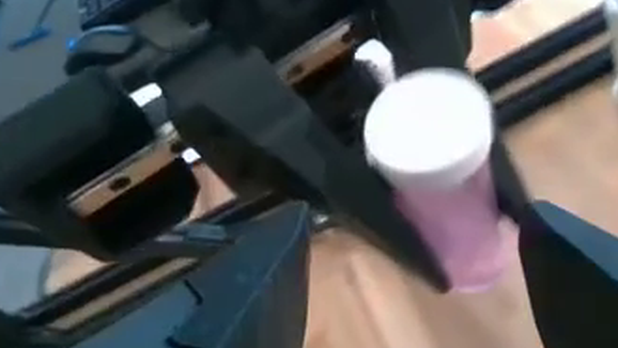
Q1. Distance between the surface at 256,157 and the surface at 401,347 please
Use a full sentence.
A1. The surface at 256,157 and the surface at 401,347 sit about 0.350m from each other.

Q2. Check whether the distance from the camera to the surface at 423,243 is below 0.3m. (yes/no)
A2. yes

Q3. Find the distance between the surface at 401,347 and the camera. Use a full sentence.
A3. The depth of the surface at 401,347 is 0.471m.

